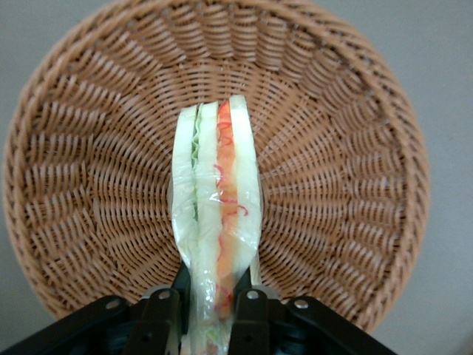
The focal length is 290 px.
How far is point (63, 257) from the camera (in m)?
0.225
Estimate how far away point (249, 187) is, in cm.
15.1
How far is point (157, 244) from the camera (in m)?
0.248
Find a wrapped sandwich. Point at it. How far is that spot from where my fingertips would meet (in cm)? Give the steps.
Where the fingertips would meet: pixel (217, 273), depth ≈ 16.3 cm
Wrapped sandwich: pixel (216, 222), depth ≈ 14.5 cm
Forward = object depth − fingertip depth = 14.5 − 16.3 = -1.8 cm
Right of the fingertips ≈ 0.1 cm
Down from the fingertips ≈ -3.1 cm
Straight-line distance = √(forward² + right² + down²) = √((-1.8)² + 0.1² + (-3.1)²) = 3.6 cm
